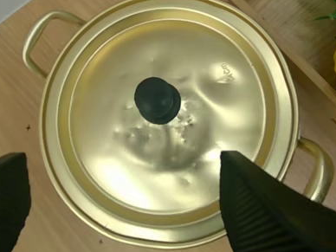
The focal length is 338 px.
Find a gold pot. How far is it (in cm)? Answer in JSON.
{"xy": [47, 126], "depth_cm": 23.3}
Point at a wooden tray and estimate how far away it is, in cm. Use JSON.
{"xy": [283, 4], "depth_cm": 29.7}
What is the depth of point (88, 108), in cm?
23.5
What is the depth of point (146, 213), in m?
0.21
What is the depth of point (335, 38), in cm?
28.1
